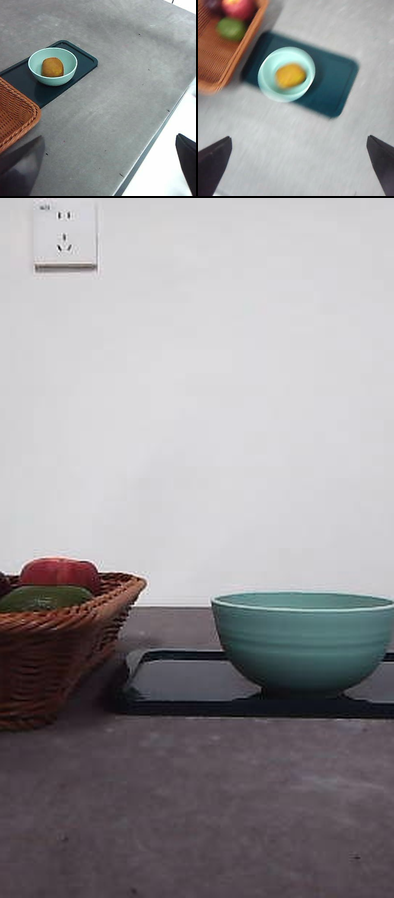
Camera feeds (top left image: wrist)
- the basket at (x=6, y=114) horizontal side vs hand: Left.
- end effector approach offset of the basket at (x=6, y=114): 0.300 m.
